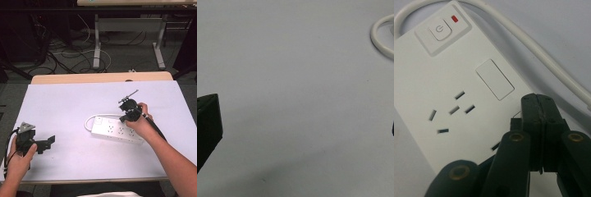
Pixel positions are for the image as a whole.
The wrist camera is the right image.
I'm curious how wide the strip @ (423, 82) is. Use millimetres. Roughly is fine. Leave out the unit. 82
